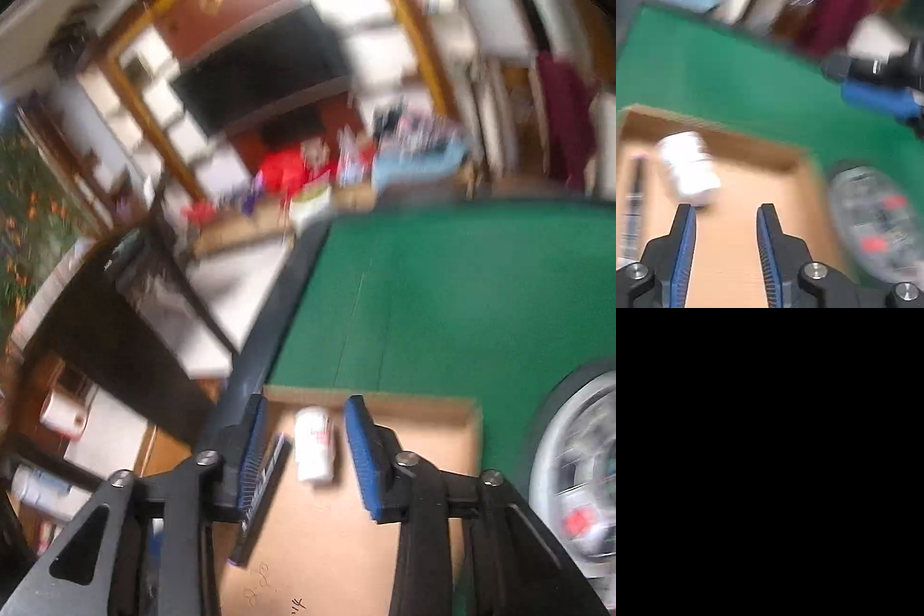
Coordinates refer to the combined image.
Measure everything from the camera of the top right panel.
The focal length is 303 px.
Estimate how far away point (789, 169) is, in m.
0.341
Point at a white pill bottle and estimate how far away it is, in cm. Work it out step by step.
Location: (688, 166)
Opposite edges: (674, 133), (706, 206)
Size in pixels = sqrt((706 - 674)^2 + (206 - 133)^2) = 80 px
Actual size: about 7.3 cm
Distance from the camera = focal length * actual size / size in pixels = 303 * 7.3 / 80 = 27.6 cm
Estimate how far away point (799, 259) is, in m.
0.083
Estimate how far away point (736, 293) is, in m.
0.224
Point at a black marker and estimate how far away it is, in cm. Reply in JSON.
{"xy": [635, 196], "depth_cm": 23.8}
